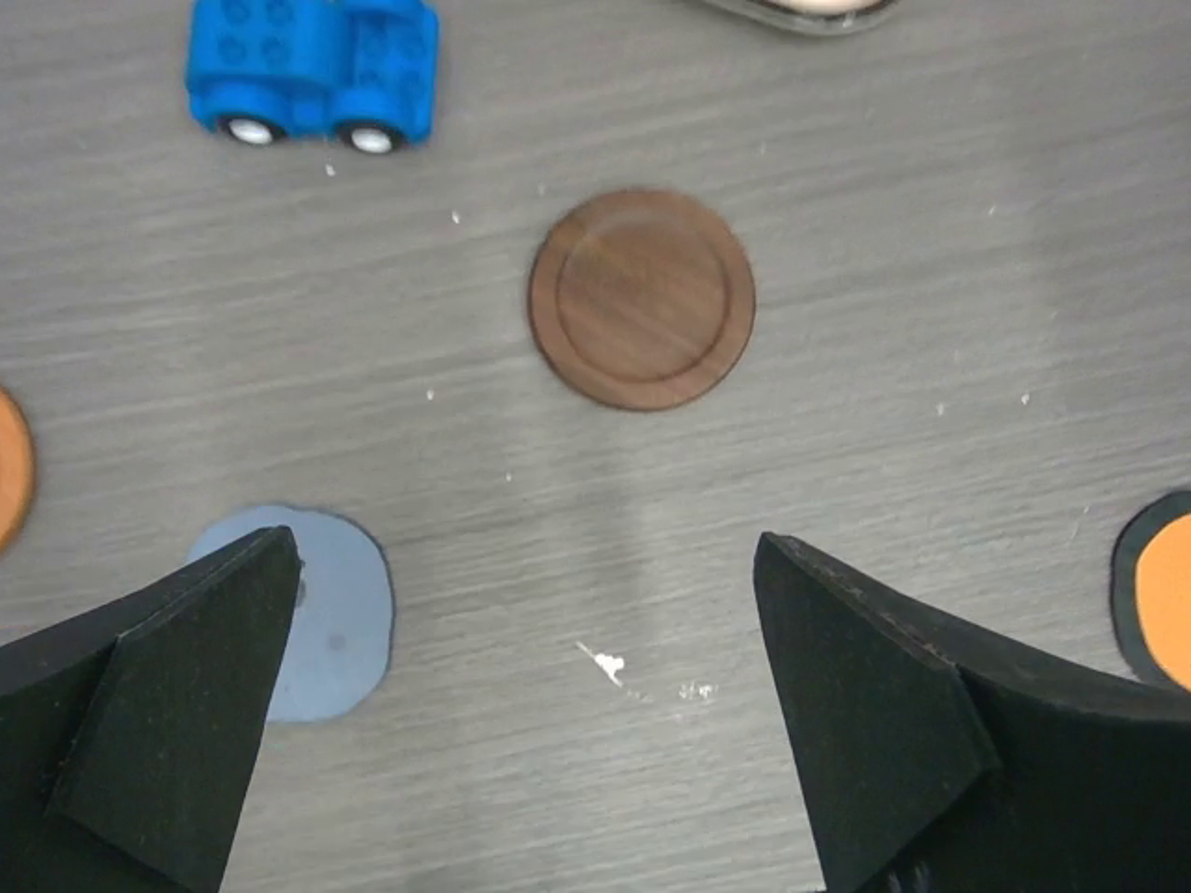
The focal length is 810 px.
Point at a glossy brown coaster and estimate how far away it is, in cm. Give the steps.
Location: (639, 289)
Opposite edges: (529, 300), (754, 300)
Size in pixels = 754 − 529 = 225 px
Physical size ≈ 8.9 cm
Depth = focal length × physical size / size in pixels = 810 × 8.9 / 225 = 32.0 cm
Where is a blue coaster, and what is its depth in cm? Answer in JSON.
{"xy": [337, 646], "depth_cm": 31.3}
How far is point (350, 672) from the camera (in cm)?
31.3
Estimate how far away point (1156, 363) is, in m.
0.320
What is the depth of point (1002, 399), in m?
0.319
